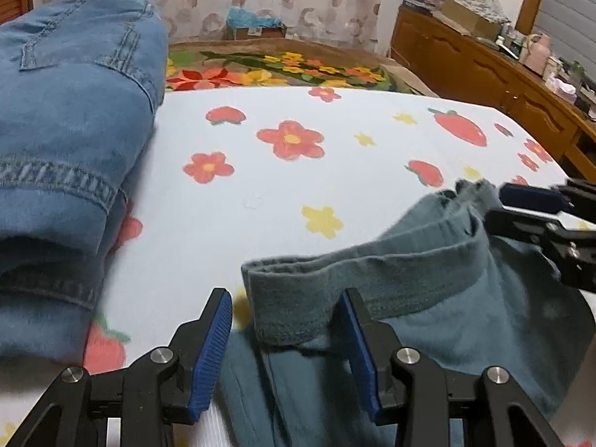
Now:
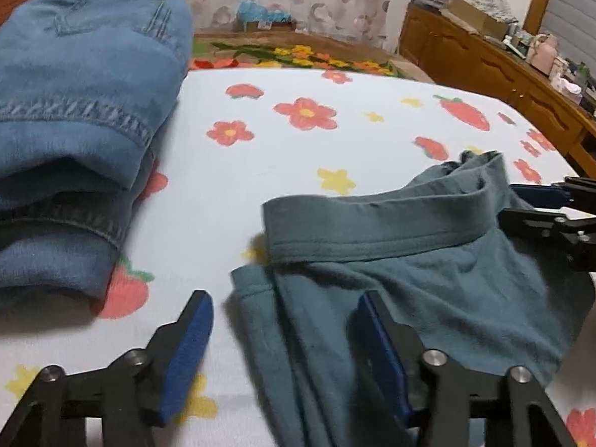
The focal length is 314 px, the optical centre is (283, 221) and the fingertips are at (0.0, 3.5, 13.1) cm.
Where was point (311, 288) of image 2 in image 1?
[296, 365]
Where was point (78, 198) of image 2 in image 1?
[42, 267]
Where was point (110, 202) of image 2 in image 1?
[78, 266]
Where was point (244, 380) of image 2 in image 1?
out of view
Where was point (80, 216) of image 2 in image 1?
[48, 284]
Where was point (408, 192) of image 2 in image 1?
[402, 241]
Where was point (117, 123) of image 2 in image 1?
[73, 186]
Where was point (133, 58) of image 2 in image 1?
[94, 101]
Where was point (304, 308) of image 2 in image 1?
[288, 389]
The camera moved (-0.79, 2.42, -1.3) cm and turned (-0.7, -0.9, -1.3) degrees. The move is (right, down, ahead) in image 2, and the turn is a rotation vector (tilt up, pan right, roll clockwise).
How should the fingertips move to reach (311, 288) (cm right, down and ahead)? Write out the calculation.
Match in image 1: (296, 365)
Lens distortion: too large to triangulate
Depth ≈ 12.8 cm
Right of the camera = (x - centre x) · depth / focal length = (311 - 283) · 12.8 / 314 = 1.1 cm
Down from the camera = (y - centre y) · depth / focal length = (288 - 221) · 12.8 / 314 = 2.7 cm
Offset = (right, down, depth) - fingertips = (1.1, 2.7, 12.8) - (0.0, 3.5, 13.1) = (1.1, -0.8, -0.3) cm
Is that point where the fingertips would close? yes
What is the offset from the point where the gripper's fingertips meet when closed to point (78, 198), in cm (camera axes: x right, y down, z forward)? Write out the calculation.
Match in image 1: (42, 267)
Lens distortion: too large to triangulate
Depth ≈ 11.2 cm
Right of the camera ≈ -8.7 cm
Down from the camera ≈ -1.0 cm
Offset = (right, down, depth) - fingertips = (-8.7, -1.0, 11.2) - (0.0, 3.5, 13.1) = (-8.7, -4.5, -1.9) cm
Is that point where the fingertips would close? no
